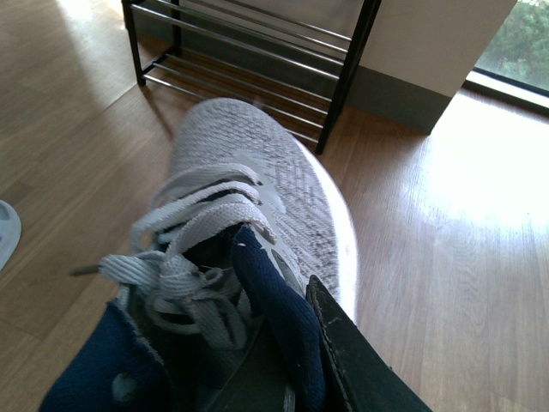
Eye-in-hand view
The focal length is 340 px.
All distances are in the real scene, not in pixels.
how far between pixel (x=526, y=310) and pixel (x=479, y=257)
12.6 cm

pixel (x=304, y=314) vs pixel (x=479, y=257), which is further away
pixel (x=479, y=257)

dist pixel (x=304, y=314) to pixel (x=184, y=198)?
6.7 cm

Now determine: pixel (x=69, y=122) or pixel (x=526, y=310), which is farther from the camera?
pixel (x=69, y=122)

